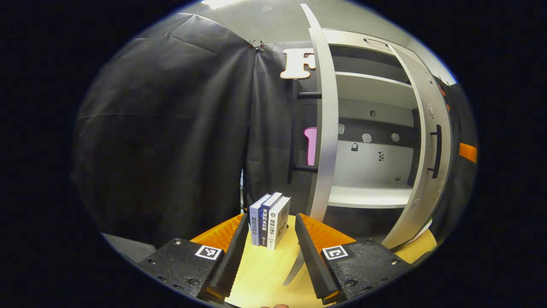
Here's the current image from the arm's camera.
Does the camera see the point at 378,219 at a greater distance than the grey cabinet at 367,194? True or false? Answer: True
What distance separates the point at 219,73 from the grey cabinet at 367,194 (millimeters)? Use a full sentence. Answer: The straight-line distance between the point at 219,73 and the grey cabinet at 367,194 is 806 millimeters.
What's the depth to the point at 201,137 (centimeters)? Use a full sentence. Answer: The estimated depth of the point at 201,137 from the camera is 44.6 centimeters.
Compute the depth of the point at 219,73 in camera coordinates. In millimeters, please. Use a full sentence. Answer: The estimated depth of the point at 219,73 from the camera is 459 millimeters.
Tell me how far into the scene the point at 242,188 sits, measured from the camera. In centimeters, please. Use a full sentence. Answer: The distance from the camera to the point at 242,188 is 74.7 centimeters.
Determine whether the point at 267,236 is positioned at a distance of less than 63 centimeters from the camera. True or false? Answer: True
